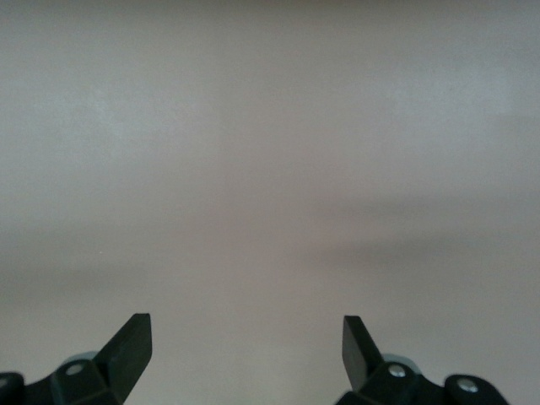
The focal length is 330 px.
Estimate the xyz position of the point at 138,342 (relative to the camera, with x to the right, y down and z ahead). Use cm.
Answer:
(-5.6, 5.8, 13.5)

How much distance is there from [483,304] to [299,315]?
0.345 m

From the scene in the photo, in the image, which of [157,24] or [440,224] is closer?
[157,24]

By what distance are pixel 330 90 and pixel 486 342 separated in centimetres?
55.5

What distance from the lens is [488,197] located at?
0.570 meters

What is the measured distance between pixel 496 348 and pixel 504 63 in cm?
51.8

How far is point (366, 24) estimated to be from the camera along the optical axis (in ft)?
1.691

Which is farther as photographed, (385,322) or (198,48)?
(385,322)

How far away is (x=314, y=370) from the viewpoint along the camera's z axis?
617 millimetres

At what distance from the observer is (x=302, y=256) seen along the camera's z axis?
1.895 ft

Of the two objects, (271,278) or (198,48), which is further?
(271,278)

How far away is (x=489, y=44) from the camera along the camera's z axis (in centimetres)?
52.6

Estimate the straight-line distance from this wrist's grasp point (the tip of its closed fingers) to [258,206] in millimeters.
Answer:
400

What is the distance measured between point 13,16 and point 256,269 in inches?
21.68

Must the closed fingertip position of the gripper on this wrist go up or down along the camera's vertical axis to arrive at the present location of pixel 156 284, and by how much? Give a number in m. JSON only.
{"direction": "down", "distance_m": 0.084}

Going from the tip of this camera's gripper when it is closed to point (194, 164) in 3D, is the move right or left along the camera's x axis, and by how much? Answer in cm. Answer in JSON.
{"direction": "left", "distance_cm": 11.9}

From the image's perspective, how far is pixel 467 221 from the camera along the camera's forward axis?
0.576 meters

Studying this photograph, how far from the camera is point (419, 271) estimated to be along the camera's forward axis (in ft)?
1.933

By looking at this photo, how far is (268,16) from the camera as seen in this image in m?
0.509

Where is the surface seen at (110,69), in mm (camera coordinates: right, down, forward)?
(-256, -213, 514)

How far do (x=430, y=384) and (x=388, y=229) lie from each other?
0.493 meters

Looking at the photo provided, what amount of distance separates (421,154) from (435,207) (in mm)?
98

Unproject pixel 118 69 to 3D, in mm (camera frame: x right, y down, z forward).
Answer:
(-244, -213, 515)

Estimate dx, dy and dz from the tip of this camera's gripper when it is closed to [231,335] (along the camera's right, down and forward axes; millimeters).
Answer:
(-64, 182, 435)

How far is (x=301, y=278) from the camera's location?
1.918 ft
